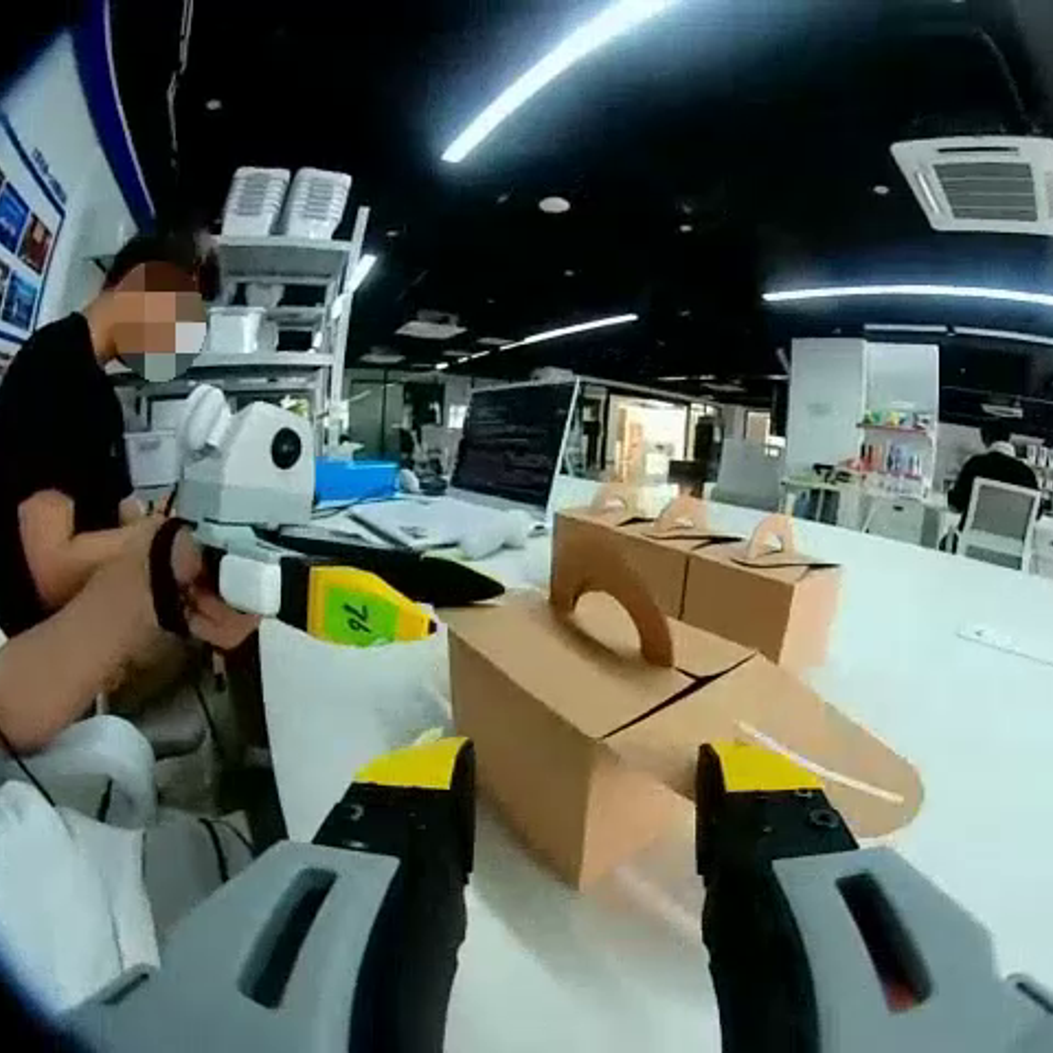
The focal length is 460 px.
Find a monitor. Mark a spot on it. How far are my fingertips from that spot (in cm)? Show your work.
Where the fingertips would meet: pixel (624, 716), depth ≈ 12.8 cm
Monitor: pixel (518, 422), depth ≈ 84.8 cm
Forward = object depth − fingertip depth = 84.8 − 12.8 = 72.0 cm
Right of the fingertips ≈ -13.8 cm
Down from the fingertips ≈ -25.5 cm
Distance = √(forward² + right² + down²) = √(72.0² + (-13.8)² + (-25.5)²) = 77.6 cm
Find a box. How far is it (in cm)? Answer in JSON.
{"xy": [766, 597], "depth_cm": 30.2}
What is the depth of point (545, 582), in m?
0.523
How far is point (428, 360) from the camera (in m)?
5.540
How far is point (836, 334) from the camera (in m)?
4.520
